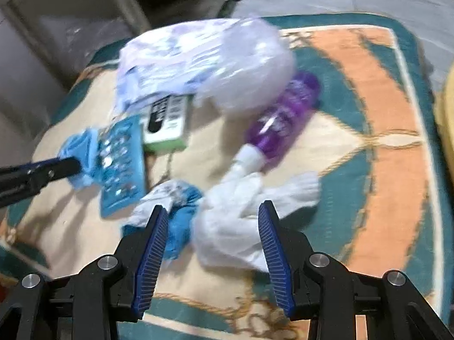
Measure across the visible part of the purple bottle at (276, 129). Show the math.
Real size ≈ 3.6 cm
Opposite edges: (259, 117), (293, 141)
Size in pixels = √((293 − 259)² + (141 − 117)²) = 42 px
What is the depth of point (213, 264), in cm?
17.2
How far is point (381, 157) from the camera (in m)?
0.187
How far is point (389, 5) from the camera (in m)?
0.640
